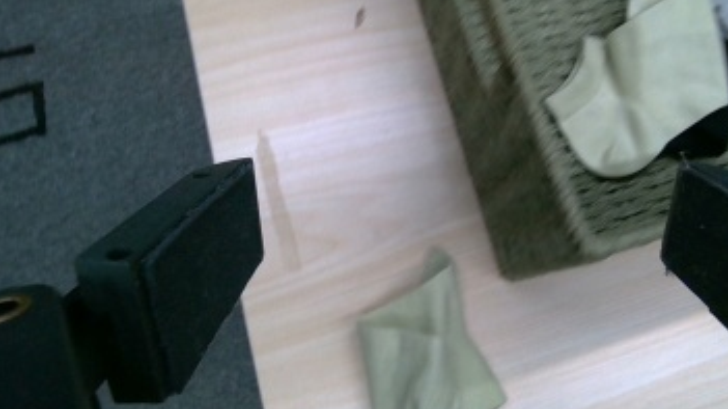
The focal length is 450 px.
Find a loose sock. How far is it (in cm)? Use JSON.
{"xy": [428, 360], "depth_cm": 25.5}
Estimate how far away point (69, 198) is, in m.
0.885
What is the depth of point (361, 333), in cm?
25.6
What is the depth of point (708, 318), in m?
0.274
